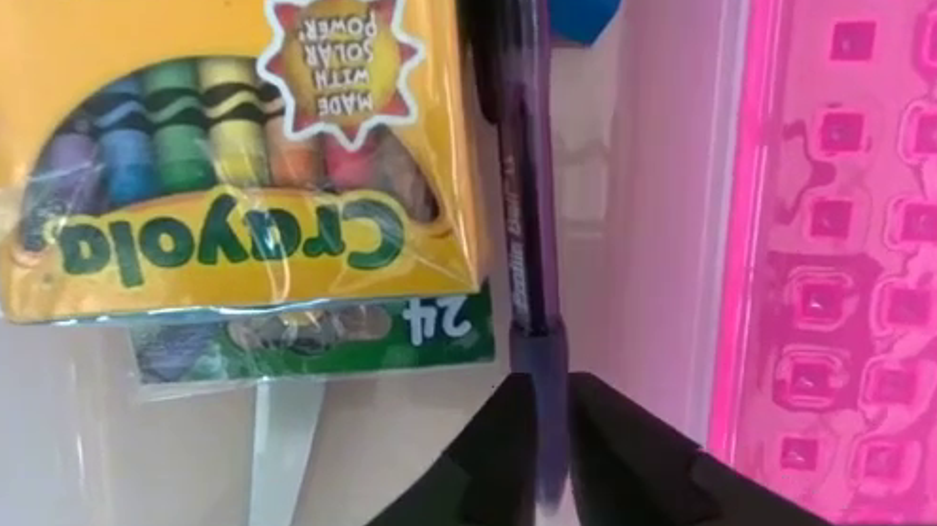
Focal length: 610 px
If the gripper moves 6 centimetres straight forward, do its fingertips overshoot the position level with the blue eraser at (x=583, y=8)? -> Yes
With fingertips that can travel 9 centimetres in a straight line, would the gripper fail to reach the yellow-green crayon box at (x=214, y=105)? -> No
Could you check if the yellow-green crayon box at (x=214, y=105) is to the left or right of the blue eraser at (x=583, y=8) in this image? -> Left
Which way in the image, up or down, should the robot move the yellow-green crayon box at (x=214, y=105) to put it at the blue eraser at (x=583, y=8)? -> Up
